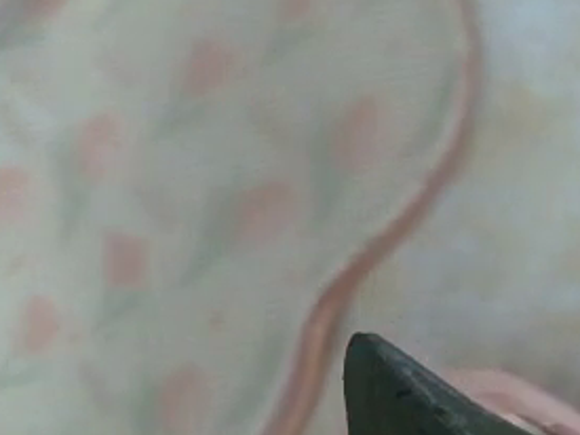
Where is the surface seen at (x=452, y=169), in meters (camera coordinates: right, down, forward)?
(0.058, -0.017, 0.341)

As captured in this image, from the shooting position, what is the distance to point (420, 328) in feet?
1.104

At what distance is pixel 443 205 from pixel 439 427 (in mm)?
241

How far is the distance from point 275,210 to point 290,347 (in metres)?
0.051

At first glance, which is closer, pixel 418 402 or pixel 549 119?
pixel 418 402

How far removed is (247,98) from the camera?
1.147ft

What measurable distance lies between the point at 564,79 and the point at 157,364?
0.594 ft

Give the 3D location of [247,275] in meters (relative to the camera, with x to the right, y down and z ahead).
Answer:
(-0.017, 0.022, 0.343)

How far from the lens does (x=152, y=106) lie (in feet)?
1.156

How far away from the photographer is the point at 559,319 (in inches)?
13.11

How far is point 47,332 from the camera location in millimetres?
346

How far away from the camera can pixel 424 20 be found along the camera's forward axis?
0.347 m

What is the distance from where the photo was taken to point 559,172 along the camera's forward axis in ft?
1.110

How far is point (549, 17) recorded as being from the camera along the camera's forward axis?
344mm

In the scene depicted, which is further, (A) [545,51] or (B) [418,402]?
(A) [545,51]

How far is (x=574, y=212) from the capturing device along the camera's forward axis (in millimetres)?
337

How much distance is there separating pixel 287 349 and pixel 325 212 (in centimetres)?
5.3

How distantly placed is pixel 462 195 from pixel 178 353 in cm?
12.0

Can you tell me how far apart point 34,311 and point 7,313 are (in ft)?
0.037

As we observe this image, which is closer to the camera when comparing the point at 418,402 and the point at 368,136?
the point at 418,402

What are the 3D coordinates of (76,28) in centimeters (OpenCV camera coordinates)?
(-8.6, -7.5, 35.8)
